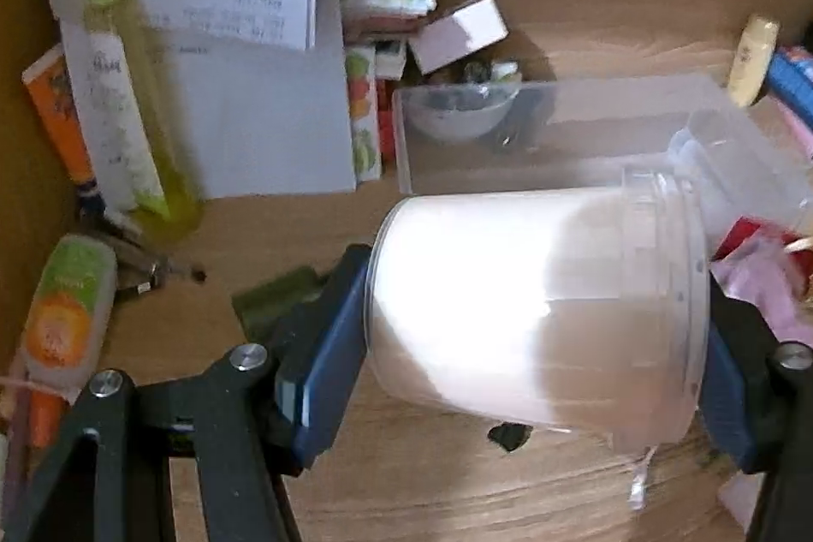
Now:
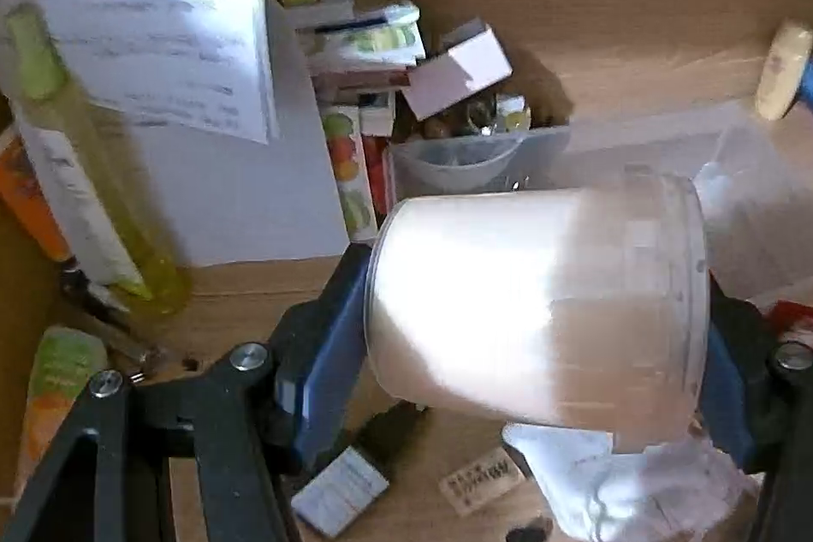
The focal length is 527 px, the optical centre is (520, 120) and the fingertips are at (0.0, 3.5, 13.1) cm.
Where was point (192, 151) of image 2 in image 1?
[228, 78]
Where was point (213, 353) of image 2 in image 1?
[220, 270]
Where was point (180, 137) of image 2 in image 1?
[220, 61]
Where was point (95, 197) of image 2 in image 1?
[135, 105]
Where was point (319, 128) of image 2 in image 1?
[342, 65]
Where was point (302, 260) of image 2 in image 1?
[311, 195]
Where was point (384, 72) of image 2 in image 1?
[400, 19]
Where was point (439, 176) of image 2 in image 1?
[439, 125]
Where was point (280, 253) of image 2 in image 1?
[290, 188]
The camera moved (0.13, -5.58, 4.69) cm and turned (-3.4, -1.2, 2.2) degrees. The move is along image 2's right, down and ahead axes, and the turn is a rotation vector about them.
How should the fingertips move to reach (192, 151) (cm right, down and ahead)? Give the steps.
Same point in image 1: (228, 78)
Lens distortion: too large to triangulate
Depth ≈ 25.8 cm
Right of the camera ≈ -18.8 cm
Down from the camera ≈ 1.8 cm
From the fingertips = (right, down, depth) − fingertips = (-18.8, 1.8, 25.8) − (0.0, 3.5, 13.1) = (-18.8, -1.7, 12.7) cm
Would closing now pinch that exact spot? no
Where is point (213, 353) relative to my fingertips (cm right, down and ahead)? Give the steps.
Same point in image 1: (220, 270)
Lens distortion: too large to triangulate
Depth ≈ 26.0 cm
Right of the camera ≈ -18.9 cm
Down from the camera ≈ 14.3 cm
From the fingertips = (right, down, depth) − fingertips = (-18.9, 14.3, 26.0) − (0.0, 3.5, 13.1) = (-18.9, 10.8, 12.9) cm
Would closing now pinch that exact spot? no
